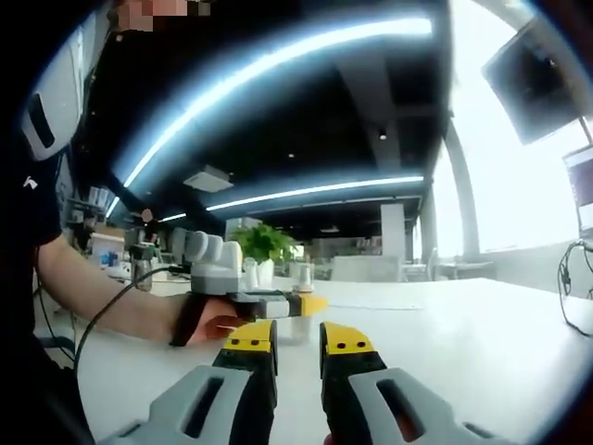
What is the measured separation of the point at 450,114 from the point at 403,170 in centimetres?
181.6

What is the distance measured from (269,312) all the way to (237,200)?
16.324 ft

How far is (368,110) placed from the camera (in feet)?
7.15

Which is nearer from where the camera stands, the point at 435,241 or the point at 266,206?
the point at 435,241

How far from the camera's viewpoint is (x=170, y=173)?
3.48 metres

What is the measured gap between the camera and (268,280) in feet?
3.40

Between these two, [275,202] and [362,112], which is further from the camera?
[275,202]

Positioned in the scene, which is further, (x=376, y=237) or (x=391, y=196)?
(x=376, y=237)

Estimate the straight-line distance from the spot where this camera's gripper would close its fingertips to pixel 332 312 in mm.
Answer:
367

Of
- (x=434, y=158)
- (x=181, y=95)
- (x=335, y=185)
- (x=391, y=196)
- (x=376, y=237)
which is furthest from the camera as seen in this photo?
(x=376, y=237)

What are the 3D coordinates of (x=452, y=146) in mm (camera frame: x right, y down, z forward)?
(2047, -1147, 1998)

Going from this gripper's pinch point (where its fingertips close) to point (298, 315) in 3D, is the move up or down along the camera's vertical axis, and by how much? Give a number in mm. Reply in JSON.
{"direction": "down", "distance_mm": 59}

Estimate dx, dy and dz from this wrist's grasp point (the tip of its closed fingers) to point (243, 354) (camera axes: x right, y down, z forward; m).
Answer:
(-0.039, -0.001, -0.058)

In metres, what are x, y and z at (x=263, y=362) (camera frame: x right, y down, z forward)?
(-0.017, 0.055, 0.066)

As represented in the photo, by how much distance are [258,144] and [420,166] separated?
122.88 inches

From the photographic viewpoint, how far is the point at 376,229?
537.6 centimetres

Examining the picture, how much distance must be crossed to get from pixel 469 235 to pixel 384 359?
2351 millimetres

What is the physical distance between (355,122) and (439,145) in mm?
1658

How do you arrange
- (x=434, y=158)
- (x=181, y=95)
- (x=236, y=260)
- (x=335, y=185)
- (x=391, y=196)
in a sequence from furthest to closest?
(x=391, y=196)
(x=335, y=185)
(x=434, y=158)
(x=181, y=95)
(x=236, y=260)

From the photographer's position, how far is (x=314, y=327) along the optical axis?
0.34 metres

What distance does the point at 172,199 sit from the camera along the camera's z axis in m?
4.55

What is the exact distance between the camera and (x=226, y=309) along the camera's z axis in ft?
0.69

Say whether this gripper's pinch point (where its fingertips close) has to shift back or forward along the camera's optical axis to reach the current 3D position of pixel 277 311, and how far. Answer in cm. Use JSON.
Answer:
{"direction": "forward", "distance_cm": 9.4}

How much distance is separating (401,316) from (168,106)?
10.537ft

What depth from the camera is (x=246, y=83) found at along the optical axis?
6.009ft

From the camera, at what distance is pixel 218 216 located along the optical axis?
5.48m

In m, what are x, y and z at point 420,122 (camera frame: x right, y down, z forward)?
(1.731, -1.610, 2.290)
